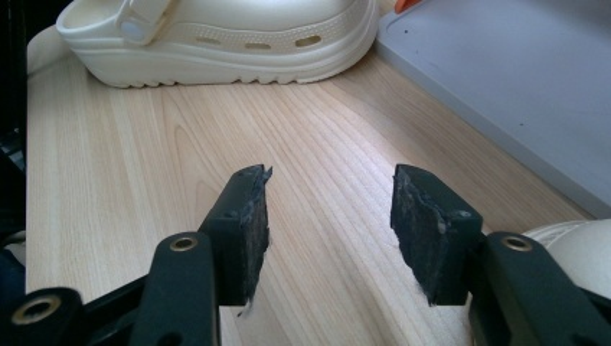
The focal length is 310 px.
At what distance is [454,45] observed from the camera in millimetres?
215

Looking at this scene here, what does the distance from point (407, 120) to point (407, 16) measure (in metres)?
0.093

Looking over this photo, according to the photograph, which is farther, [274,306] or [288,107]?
[288,107]

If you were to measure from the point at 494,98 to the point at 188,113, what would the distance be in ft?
0.704

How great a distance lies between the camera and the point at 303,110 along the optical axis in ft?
0.731

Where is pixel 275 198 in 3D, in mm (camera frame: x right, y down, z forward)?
(-18, 16, 192)

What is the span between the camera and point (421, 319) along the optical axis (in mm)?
145

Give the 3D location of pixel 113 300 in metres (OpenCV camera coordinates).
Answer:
(-0.039, 0.026, 0.062)

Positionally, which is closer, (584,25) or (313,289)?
(313,289)

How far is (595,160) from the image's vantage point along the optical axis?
0.509 feet

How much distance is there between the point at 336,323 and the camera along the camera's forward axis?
0.151 metres

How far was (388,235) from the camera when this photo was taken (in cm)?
16.7

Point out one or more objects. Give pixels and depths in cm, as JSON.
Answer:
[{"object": "grey lidded box", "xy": [506, 80], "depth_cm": 19.2}]

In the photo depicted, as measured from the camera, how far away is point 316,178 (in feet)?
0.635

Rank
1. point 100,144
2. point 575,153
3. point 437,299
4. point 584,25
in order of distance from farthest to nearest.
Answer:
point 100,144 → point 584,25 → point 575,153 → point 437,299

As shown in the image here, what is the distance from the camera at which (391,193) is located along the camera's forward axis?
0.585ft

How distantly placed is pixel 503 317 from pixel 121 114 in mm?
289

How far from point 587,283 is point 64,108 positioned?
0.369 metres
